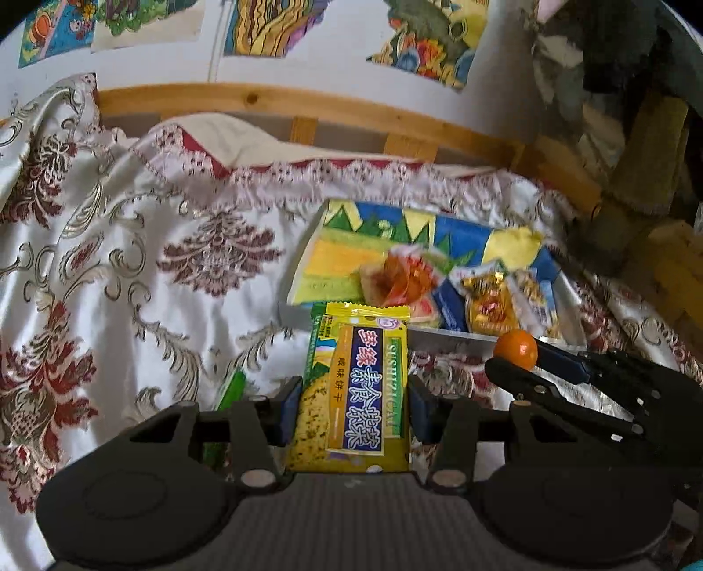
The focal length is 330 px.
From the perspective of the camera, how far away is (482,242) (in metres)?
0.50

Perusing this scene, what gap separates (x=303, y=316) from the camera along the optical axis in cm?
33.2

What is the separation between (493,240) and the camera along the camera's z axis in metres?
0.50

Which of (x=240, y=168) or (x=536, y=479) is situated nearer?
(x=536, y=479)

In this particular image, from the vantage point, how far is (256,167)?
51.2cm

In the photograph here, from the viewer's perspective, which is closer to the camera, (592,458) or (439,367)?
(592,458)

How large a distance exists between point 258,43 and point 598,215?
0.68m

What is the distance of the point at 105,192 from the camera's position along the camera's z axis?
1.067 ft

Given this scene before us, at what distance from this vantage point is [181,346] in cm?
27.4

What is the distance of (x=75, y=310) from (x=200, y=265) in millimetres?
177

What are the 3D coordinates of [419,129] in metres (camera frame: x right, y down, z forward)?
(0.134, -0.367, 0.601)

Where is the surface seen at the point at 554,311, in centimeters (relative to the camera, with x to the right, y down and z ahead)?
(27.5, 0.8, 39.0)

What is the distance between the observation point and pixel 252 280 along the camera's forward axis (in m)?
0.37

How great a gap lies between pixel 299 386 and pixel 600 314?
48.2cm

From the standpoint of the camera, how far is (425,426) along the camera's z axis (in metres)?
0.10

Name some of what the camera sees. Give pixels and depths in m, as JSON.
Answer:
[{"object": "yellow snack packet", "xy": [358, 391], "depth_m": 0.141}, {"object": "patterned bedspread", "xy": [145, 272], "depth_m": 0.326}]

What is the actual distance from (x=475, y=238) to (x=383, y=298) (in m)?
0.24
